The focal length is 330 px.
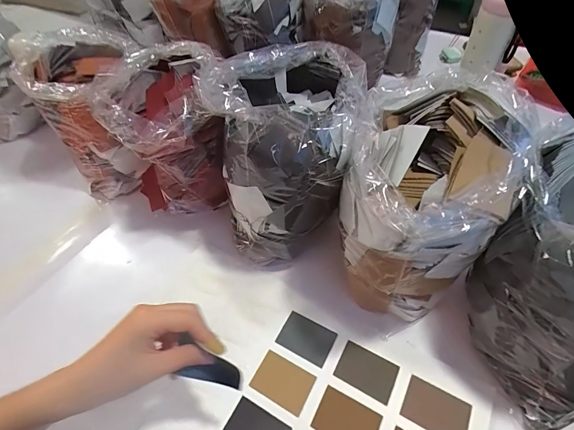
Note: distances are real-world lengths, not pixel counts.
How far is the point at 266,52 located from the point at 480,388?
485 mm

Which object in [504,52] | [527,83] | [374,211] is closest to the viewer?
[374,211]

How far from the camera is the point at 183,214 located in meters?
0.57

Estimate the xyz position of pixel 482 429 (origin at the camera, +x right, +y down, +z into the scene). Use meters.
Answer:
(0.212, 0.233, 0.359)

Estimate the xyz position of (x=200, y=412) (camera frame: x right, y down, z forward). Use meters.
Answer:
(-0.100, 0.227, 0.382)

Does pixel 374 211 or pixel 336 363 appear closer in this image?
pixel 374 211

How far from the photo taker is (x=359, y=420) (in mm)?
371

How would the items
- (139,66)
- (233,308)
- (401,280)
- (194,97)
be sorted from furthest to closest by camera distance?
(139,66), (233,308), (194,97), (401,280)

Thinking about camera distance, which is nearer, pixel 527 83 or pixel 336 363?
pixel 336 363

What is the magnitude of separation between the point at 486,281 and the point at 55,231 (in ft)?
2.34

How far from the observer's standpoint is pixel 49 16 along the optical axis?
1371 millimetres

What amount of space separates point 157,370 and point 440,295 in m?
0.34

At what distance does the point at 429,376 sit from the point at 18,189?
815mm

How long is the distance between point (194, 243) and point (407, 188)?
33.9 cm

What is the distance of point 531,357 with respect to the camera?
1.131 feet

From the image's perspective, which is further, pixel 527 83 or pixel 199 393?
pixel 527 83

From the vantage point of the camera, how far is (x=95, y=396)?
272 millimetres

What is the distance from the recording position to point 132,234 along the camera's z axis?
0.55 m

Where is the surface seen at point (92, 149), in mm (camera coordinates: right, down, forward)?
(-331, -111, 566)

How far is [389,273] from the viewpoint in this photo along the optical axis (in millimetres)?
402

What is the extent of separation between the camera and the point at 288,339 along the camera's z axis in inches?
17.00

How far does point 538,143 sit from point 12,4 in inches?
81.60

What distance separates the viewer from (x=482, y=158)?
0.32 meters
